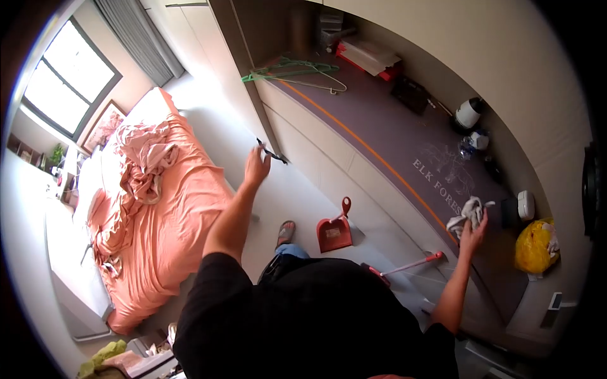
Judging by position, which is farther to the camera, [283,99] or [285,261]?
[283,99]

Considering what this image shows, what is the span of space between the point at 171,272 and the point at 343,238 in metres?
1.217

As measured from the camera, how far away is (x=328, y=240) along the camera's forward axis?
53.98 inches

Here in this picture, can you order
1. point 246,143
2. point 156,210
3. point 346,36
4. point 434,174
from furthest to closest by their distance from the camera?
point 246,143 → point 156,210 → point 346,36 → point 434,174

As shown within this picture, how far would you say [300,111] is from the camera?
2.205ft

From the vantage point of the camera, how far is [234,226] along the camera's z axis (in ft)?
1.460

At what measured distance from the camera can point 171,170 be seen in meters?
1.102

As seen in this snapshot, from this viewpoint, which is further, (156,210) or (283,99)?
(156,210)

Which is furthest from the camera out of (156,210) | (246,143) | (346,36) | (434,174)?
(246,143)

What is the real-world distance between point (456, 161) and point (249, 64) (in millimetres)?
891

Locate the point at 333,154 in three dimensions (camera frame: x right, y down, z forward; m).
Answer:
(0.128, -0.143, 0.743)

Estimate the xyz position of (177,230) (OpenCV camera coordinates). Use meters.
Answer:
(-0.767, 0.240, 1.018)

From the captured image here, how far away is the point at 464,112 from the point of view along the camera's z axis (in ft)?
1.542

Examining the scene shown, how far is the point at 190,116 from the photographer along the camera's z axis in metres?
1.796

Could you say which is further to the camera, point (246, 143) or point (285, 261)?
point (246, 143)

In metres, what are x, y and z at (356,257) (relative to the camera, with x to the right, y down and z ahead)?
(0.417, 0.491, 1.339)

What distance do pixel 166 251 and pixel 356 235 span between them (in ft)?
4.361

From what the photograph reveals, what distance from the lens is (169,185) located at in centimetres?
108.6

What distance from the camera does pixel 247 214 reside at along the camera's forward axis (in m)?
0.504

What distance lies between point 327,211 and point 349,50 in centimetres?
136.4

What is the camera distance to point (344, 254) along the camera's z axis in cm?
135.5

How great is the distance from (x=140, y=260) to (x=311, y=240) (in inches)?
52.30

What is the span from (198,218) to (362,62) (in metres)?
1.134
